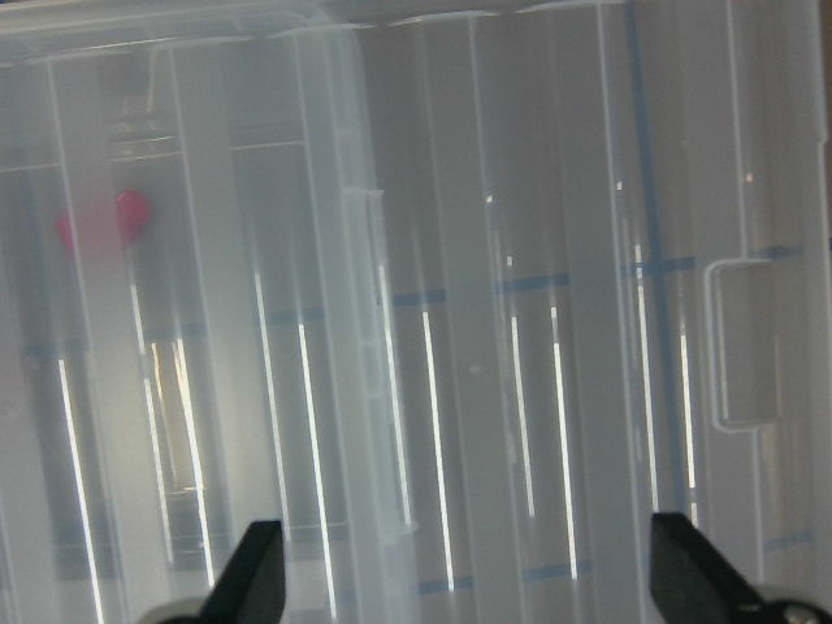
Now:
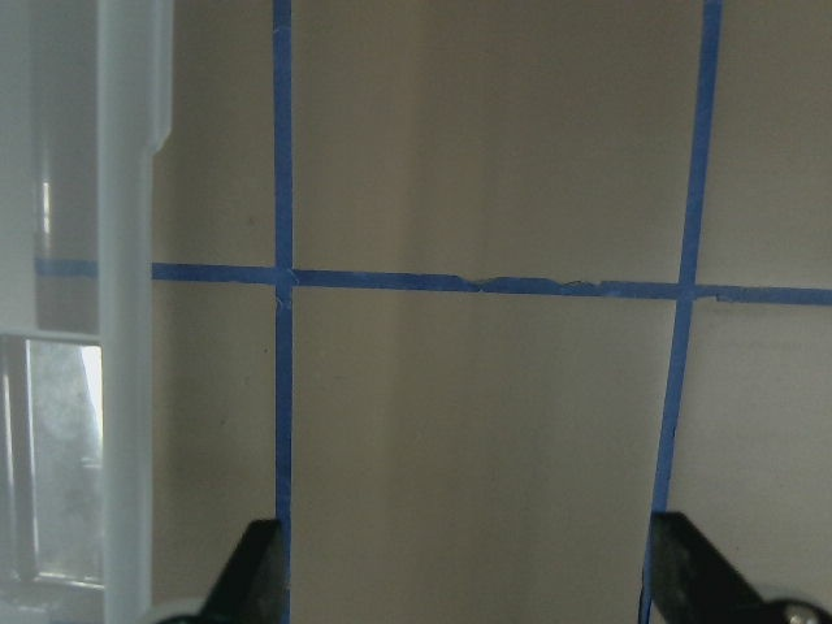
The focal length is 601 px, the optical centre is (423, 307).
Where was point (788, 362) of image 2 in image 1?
out of view
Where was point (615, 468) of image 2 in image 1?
out of view
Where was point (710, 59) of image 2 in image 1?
out of view
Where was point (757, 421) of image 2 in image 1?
out of view
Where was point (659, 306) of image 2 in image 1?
out of view
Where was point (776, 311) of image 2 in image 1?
out of view
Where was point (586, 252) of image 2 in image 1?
out of view
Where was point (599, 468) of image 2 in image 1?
out of view
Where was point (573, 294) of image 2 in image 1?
out of view
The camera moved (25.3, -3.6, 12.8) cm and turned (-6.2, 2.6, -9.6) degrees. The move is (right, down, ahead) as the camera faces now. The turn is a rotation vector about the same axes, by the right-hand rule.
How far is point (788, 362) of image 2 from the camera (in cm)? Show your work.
In image 1: out of view, so can't triangulate
Depth by eye ≈ 36.6 cm
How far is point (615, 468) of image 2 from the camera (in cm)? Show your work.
In image 1: out of view, so can't triangulate
Depth by eye ≈ 37.8 cm
